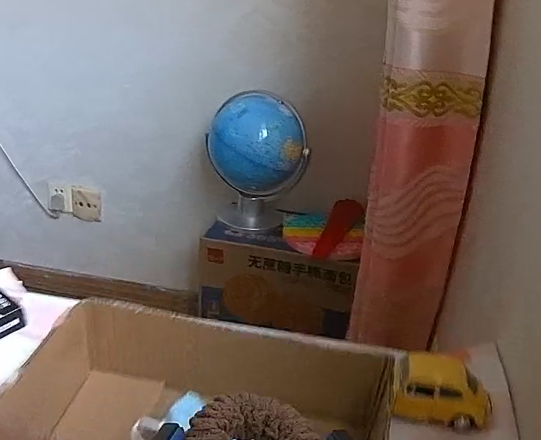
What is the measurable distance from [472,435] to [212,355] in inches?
8.18

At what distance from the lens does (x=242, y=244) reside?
3.524 feet

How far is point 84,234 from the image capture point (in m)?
1.431

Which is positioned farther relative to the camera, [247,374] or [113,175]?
[113,175]

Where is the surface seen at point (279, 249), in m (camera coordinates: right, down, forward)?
(0.018, 0.057, 1.061)

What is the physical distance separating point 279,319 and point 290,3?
680mm

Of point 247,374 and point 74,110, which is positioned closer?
point 247,374

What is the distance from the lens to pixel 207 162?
1.287 meters

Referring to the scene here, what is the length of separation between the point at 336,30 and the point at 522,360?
88.1cm

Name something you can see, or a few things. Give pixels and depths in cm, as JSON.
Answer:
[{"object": "printed carton", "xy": [275, 280], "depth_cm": 107.8}, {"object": "yellow toy car", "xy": [438, 393], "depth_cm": 37.3}, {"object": "open brown cardboard box", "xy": [101, 389], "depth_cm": 38.1}, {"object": "blue globe", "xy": [257, 146], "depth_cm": 104.1}]

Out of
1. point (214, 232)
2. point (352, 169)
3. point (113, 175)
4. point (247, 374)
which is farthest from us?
point (113, 175)

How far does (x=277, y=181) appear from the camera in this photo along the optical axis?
3.585ft

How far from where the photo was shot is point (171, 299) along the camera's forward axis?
55.89 inches

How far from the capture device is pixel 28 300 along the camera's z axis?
50.2cm

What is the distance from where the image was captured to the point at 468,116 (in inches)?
29.35

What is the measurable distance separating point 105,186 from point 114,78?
285 mm

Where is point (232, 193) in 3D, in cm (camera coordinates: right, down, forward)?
(-9.0, -6.4, 129.9)

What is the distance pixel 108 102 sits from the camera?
128.0 centimetres
